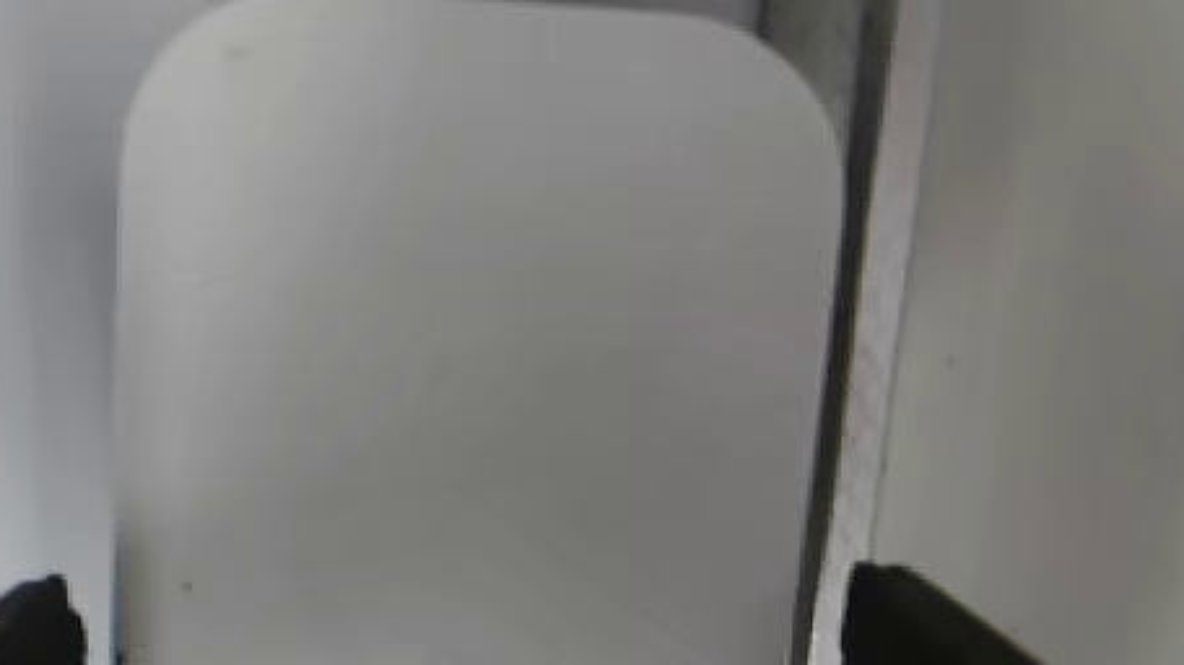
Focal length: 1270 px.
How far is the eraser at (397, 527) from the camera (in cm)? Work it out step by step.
Real span ≈ 6.4 cm
Edges: (116, 521), (799, 536)
Span in the image = √((799 − 116)² + (536 − 521)²) = 683 px
Depth = focal length × real span ÷ span in the image = 1270 × 6.4 ÷ 683 = 11.9 cm
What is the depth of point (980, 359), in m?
0.150
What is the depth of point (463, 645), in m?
0.119
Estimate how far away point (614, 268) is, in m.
0.113
